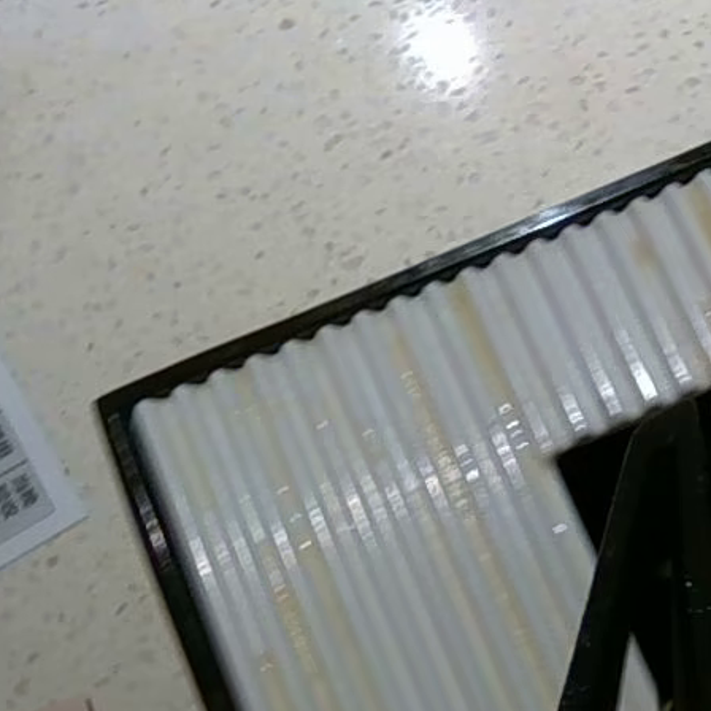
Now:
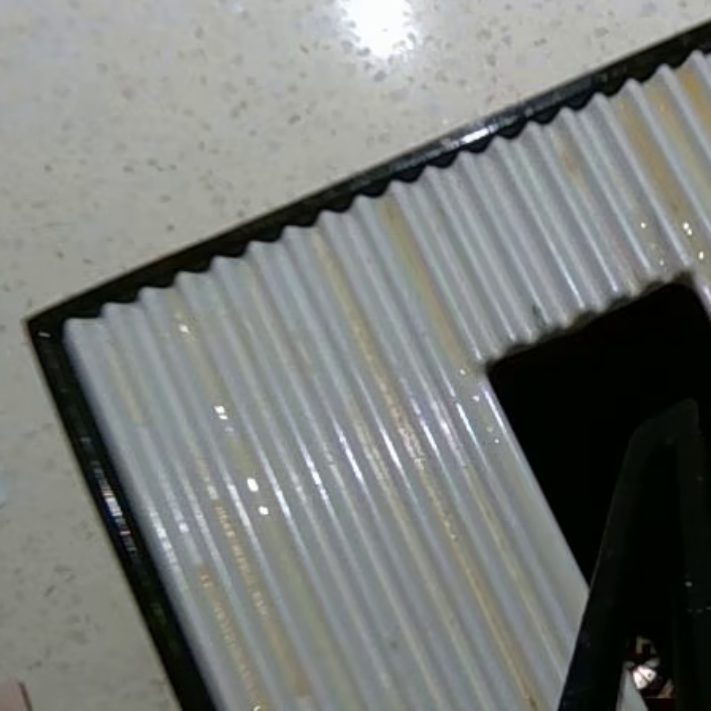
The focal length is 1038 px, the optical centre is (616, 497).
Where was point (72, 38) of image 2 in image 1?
[175, 66]
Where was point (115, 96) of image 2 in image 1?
[213, 124]
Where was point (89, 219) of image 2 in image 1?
[181, 244]
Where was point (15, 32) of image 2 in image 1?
[120, 58]
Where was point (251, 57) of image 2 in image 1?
[348, 92]
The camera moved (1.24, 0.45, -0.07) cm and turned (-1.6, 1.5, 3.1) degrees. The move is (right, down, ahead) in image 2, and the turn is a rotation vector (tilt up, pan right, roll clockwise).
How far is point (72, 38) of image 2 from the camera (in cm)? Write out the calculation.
Match in image 1: (175, 66)
Lens distortion: small
Without the rotation = (175, 66) rotated by (1.6, -1.5, -3.1) degrees = (113, 52)
Shift in x = 113 − 72 = 41 px
Pixels from centre = 113 − 616 = -503 px
Depth = (focal length × move right − pixels from centre × move ahead) / shift = (1038 × 1.24 − (-503) × (-0.07)) / 41 = (1287.12 − 35.21) / 41 = 1251.91 / 41 = 30.5 cm
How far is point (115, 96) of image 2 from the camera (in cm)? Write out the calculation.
Match in image 1: (213, 124)
Lens distortion: small
Without the rotation = (213, 124) rotated by (1.6, -1.5, -3.1) degrees = (156, 110)
Shift in x = 156 − 115 = 41 px
Pixels from centre = 156 − 616 = -460 px
Depth = (focal length × move right − pixels from centre × move ahead) / shift = (1038 × 1.24 − (-460) × (-0.07)) / 41 = (1287.12 − 32.2) / 41 = 1254.92 / 41 = 30.6 cm
